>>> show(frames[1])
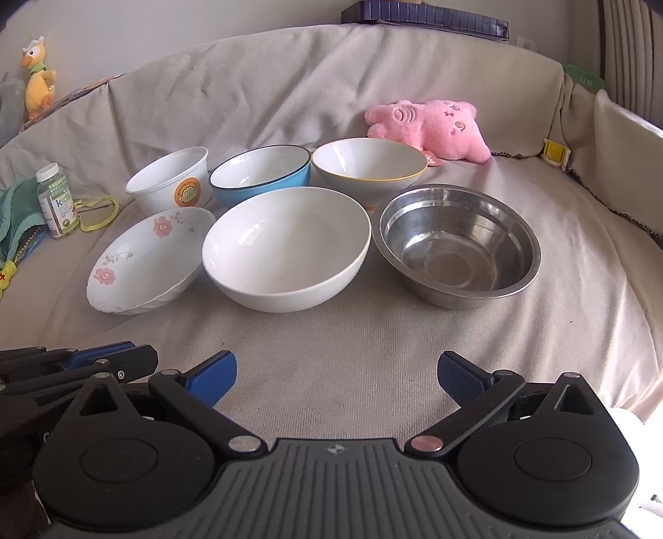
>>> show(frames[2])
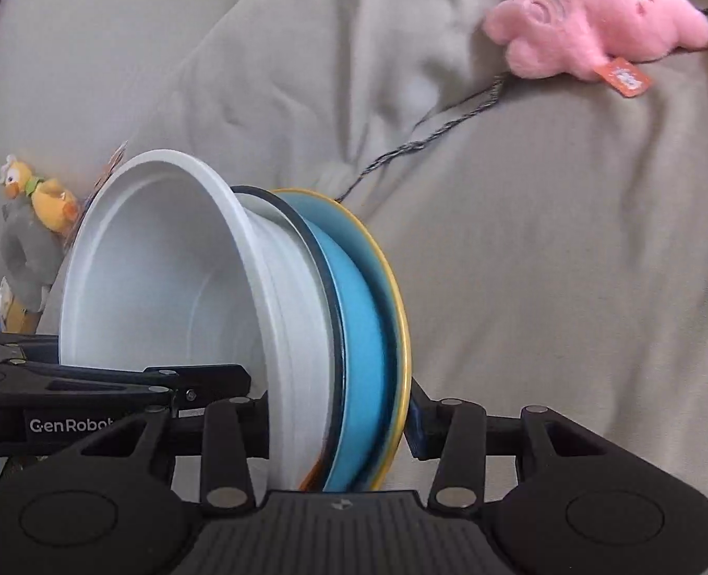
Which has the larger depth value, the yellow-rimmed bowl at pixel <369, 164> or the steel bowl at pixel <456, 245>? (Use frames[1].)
the yellow-rimmed bowl
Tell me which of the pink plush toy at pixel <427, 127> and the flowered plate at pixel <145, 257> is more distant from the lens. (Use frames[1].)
the pink plush toy
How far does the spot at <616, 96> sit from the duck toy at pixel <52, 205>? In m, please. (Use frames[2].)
1.114m
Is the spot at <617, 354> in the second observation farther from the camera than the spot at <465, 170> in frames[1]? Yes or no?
no
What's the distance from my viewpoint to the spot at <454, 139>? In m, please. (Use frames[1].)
0.507m
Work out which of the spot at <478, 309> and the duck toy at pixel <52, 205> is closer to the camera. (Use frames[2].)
the spot at <478, 309>
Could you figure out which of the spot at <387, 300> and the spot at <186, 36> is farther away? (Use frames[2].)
the spot at <186, 36>
